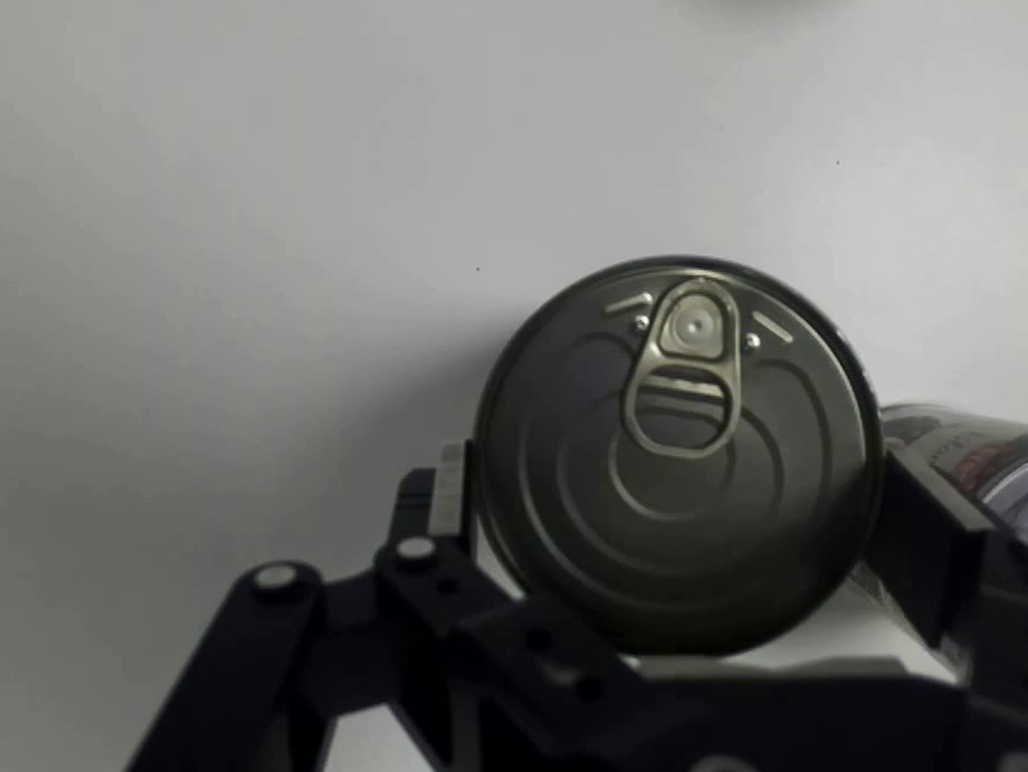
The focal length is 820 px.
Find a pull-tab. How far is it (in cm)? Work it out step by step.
Position in the image: (689, 354)
Edge pixels: (670, 456), (708, 280)
Apparent size = sqrt((708 - 670)**2 + (456 - 280)**2) = 180 px
Real size ~ 3.3 cm
Depth = focal length * real size / apparent size = 820 * 3.3 / 180 = 15.0 cm
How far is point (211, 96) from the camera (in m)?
0.298
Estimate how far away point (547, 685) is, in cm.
8.4
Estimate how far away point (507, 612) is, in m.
0.097
